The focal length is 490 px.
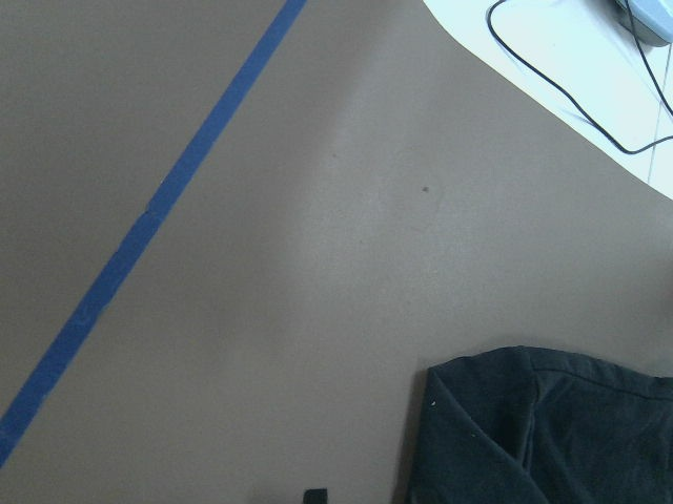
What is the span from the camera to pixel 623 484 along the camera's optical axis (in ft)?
0.971

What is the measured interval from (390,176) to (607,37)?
47.1cm

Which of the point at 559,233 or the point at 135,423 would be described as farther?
the point at 559,233

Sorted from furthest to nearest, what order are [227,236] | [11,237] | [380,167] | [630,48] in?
[630,48], [380,167], [227,236], [11,237]

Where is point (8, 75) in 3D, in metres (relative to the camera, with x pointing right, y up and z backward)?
(-0.148, 0.081, -0.219)

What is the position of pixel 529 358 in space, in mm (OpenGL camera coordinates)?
(111, -60, -282)

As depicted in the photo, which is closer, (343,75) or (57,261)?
(57,261)

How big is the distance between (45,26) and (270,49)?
11.0cm

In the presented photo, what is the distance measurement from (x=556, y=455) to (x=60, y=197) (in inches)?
11.51

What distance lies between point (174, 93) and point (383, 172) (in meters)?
0.120

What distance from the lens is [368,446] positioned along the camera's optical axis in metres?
0.241

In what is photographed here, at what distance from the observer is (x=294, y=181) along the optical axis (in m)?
0.260

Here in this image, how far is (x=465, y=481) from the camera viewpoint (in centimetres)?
24.7

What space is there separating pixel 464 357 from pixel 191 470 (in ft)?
0.500

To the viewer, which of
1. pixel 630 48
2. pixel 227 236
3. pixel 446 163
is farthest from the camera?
pixel 630 48

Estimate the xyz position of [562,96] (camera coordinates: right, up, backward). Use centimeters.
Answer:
(24.3, 17.2, -52.7)

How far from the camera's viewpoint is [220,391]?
0.723 ft

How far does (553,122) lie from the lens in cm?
35.2

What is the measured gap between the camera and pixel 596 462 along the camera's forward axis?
292 mm

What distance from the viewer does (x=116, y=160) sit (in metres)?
0.227

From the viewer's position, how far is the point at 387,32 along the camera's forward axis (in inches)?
12.22

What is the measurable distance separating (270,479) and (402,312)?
0.106 meters
